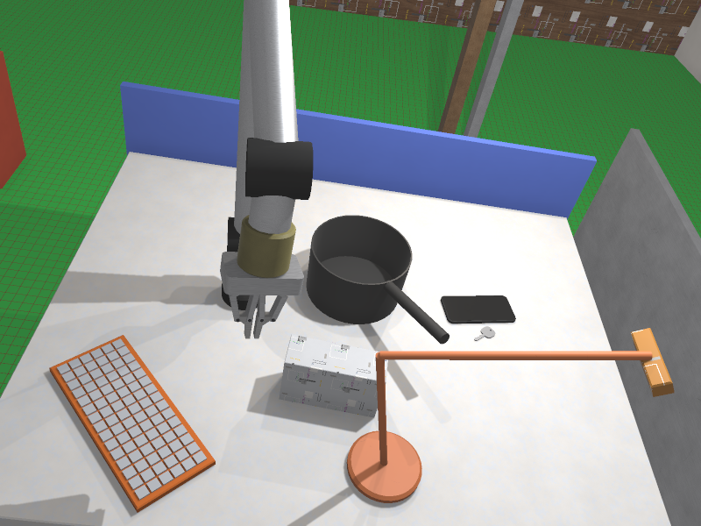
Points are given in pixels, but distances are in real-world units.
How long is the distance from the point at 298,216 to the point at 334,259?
0.531 feet

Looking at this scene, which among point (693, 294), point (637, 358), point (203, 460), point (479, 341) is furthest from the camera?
point (479, 341)

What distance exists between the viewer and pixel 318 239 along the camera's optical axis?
1.283m

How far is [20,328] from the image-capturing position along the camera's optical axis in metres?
1.938

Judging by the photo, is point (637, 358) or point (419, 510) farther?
point (419, 510)

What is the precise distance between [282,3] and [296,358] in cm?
54.1

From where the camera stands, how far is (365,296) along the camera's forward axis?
1186 millimetres

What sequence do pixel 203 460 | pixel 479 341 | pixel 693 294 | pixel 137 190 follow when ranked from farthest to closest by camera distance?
pixel 137 190 > pixel 479 341 > pixel 693 294 > pixel 203 460

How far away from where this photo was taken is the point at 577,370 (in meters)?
1.247

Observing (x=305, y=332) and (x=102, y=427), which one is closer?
(x=102, y=427)

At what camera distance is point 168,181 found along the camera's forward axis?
146.9cm

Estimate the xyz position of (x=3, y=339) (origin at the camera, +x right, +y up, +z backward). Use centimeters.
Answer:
(-104.2, -23.0, -189.8)

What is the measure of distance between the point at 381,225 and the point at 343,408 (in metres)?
0.402

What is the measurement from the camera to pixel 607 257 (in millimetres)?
1474

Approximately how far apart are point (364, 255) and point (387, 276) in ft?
0.233

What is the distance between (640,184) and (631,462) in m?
0.599

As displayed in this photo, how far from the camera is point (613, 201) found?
148.3cm

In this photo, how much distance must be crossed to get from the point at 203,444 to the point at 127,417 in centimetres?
13.0

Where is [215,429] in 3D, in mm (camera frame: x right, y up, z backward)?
(-220, -270, -1030)

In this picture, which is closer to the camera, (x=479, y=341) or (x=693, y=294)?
(x=693, y=294)

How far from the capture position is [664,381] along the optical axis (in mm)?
777

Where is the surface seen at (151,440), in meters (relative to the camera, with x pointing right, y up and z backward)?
(-0.309, -0.275, -0.982)

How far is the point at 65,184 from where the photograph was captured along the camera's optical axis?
2449 millimetres
